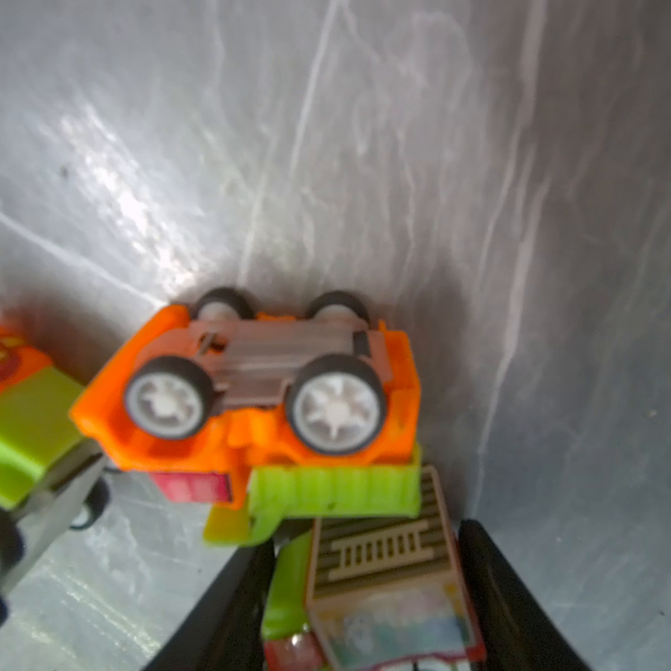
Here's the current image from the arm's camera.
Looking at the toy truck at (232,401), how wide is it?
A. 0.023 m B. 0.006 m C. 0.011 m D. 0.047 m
D
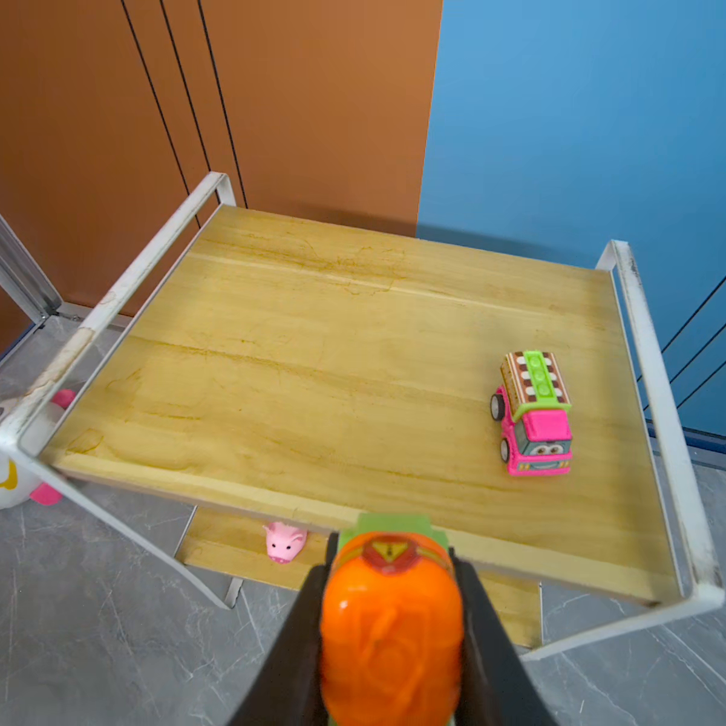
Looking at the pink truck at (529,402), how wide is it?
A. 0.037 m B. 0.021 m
A
